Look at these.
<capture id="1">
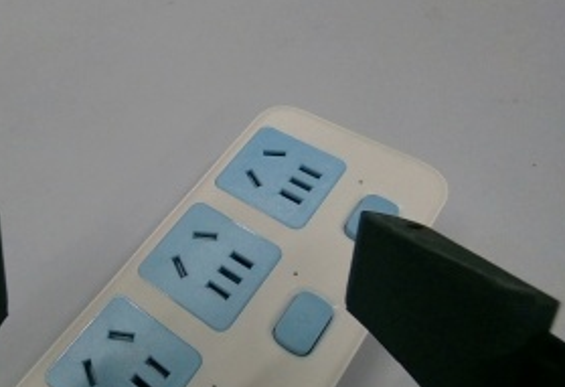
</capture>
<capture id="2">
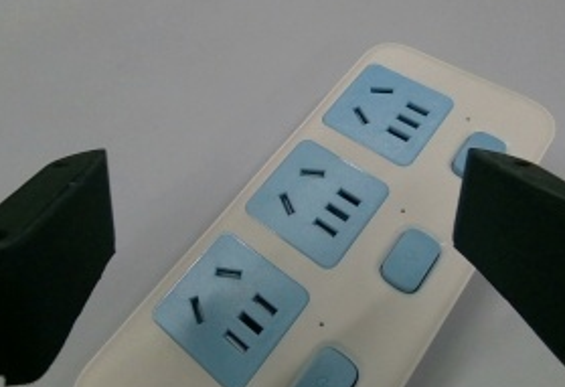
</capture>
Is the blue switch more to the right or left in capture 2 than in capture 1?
Right.
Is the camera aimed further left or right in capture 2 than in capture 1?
Left.
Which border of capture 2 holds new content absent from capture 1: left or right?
Left.
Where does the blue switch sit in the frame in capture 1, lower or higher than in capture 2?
Lower.
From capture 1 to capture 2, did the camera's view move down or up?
Down.
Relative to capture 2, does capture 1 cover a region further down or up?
Up.
